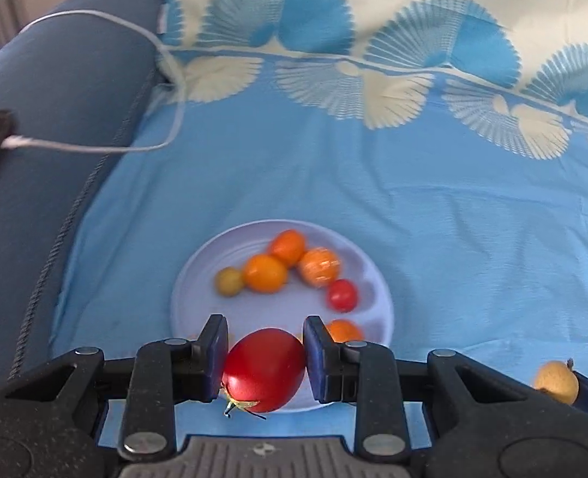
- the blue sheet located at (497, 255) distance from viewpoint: 44.1 cm.
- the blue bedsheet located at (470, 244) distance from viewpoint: 44.8 cm.
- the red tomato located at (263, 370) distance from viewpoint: 12.5 cm.
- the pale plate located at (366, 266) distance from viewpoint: 39.5 cm.
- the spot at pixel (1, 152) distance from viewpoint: 27.5 cm.
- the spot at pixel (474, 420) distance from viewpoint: 6.6 cm.
